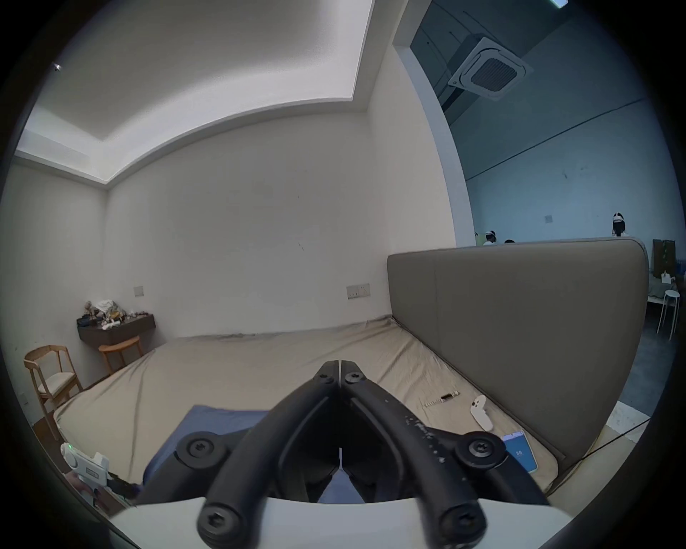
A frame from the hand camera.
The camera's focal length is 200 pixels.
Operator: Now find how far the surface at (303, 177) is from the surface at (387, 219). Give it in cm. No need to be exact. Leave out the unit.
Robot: 74
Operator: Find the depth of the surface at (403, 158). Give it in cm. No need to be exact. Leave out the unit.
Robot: 104
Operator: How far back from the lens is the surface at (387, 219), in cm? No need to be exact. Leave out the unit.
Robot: 152
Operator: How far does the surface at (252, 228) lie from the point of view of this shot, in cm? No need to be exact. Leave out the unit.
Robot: 146
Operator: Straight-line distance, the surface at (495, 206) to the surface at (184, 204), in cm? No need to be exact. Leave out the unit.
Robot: 644
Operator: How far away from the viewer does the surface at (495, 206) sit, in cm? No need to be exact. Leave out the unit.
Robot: 434
